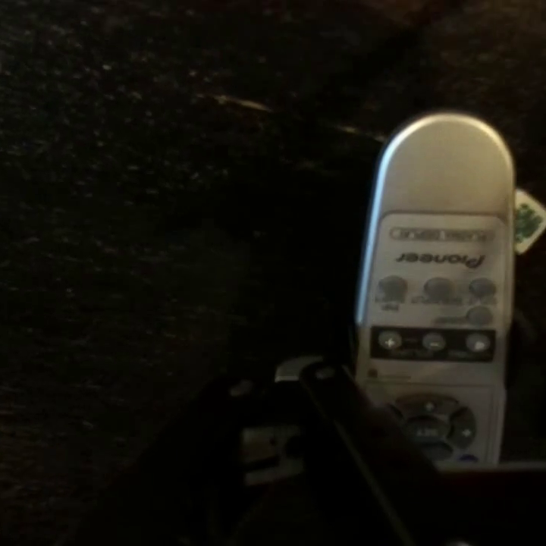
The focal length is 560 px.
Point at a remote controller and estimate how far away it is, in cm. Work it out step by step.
Location: (435, 287)
Edges: (358, 283), (512, 296)
Apparent span = sqrt((512 - 358)^2 + (296 - 283)^2) = 155 px
Actual span: about 4.2 cm
Depth = focal length * actual span / apparent span = 560 * 4.2 / 155 = 15.2 cm
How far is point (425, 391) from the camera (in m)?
0.16
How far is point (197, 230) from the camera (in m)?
0.19
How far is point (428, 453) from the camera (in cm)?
16.5
